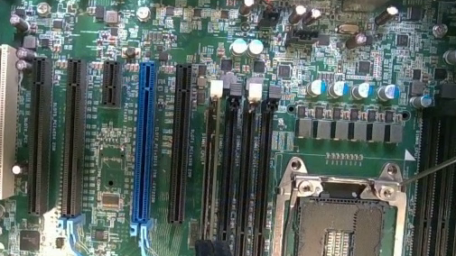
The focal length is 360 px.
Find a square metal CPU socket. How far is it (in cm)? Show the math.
Location: (338, 234)
Opposite edges: (275, 226), (403, 235)
Size in pixels = √((403 − 275)² + (235 − 226)²) = 128 px
Actual size ≈ 7.6 cm
Depth = focal length × actual size / size in pixels = 360 × 7.6 / 128 = 21.4 cm
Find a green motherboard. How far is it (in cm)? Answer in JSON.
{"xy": [111, 177], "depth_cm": 20.7}
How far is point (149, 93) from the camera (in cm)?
19.6
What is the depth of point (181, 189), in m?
0.20
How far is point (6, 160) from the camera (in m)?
0.20
